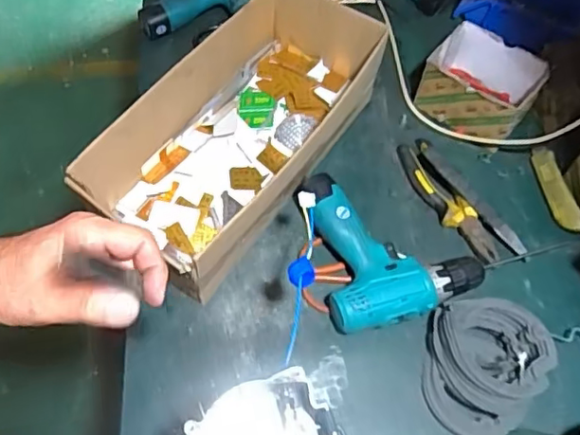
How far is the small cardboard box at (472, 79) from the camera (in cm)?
83.1
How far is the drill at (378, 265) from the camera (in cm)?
71.9
